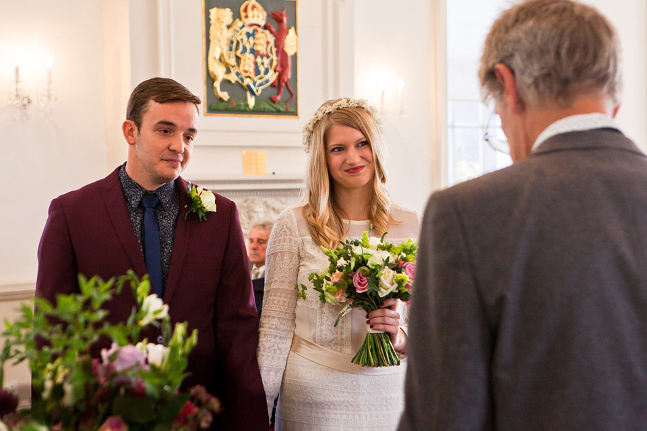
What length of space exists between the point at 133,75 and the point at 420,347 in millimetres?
4849

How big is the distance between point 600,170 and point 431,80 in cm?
625

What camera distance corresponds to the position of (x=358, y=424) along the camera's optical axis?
2.35 meters

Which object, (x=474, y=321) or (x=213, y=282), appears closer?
(x=474, y=321)

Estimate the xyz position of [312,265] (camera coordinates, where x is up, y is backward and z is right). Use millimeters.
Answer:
(-209, -2508, -46)

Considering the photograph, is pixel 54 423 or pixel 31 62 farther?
pixel 31 62

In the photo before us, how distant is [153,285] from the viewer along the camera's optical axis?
7.13 ft

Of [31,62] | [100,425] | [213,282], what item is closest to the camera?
[100,425]

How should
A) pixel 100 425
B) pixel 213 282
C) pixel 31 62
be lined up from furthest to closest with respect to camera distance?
pixel 31 62
pixel 213 282
pixel 100 425

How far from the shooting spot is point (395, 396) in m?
2.43

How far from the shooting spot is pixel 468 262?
106cm

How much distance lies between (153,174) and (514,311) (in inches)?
61.7

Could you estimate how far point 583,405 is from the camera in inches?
39.5

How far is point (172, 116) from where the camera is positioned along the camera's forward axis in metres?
2.25

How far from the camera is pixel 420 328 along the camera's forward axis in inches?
43.9

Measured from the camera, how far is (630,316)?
1020 mm

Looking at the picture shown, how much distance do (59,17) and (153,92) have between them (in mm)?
3661

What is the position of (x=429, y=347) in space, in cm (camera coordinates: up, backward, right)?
(-24, -109, 19)

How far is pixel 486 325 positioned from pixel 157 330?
4.56 ft

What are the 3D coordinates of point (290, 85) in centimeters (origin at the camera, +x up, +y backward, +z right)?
(130, -604, -34)

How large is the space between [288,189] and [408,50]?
2308 mm

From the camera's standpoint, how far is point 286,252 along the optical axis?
8.32 feet

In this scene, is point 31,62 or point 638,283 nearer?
point 638,283
